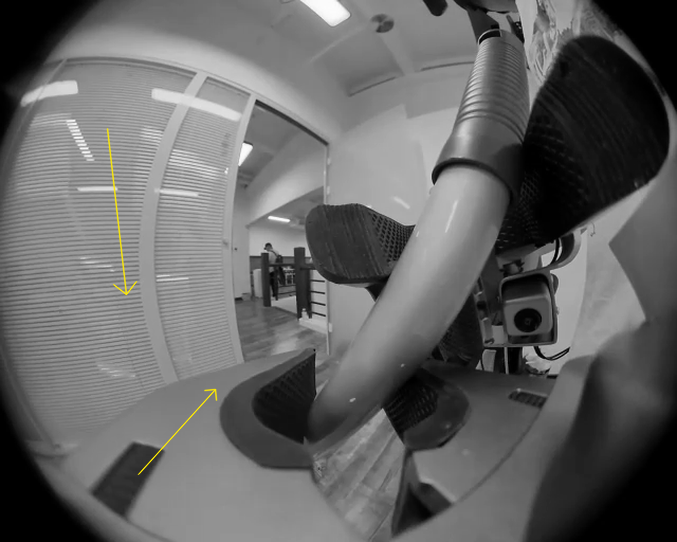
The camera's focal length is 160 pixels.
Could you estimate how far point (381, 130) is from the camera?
1.18 meters
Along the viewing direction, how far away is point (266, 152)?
3.22 meters
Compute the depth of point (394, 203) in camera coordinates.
1.22 meters
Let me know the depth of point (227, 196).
0.88 meters
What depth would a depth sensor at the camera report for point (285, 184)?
3.10 meters
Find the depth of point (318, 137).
1.48 meters
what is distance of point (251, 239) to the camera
4.35 meters
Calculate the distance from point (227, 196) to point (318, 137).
1.28 meters
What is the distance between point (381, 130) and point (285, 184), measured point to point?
2.58 meters
